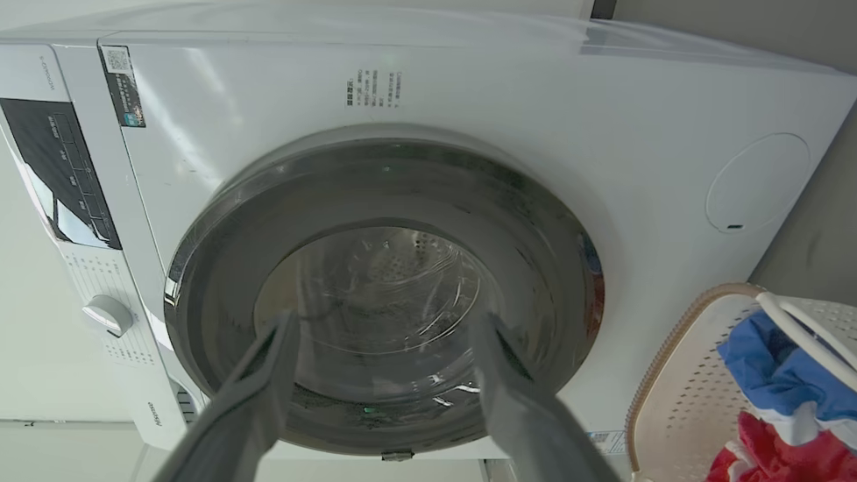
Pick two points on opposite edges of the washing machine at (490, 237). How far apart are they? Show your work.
Actual size ≈ 82.5 cm
Endpoints: (42, 223), (766, 247)
Apparent size = √((766 - 42)² + (247 - 223)²) = 724 px
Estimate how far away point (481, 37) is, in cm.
38.0
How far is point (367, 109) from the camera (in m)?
0.383
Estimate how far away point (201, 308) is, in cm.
46.6
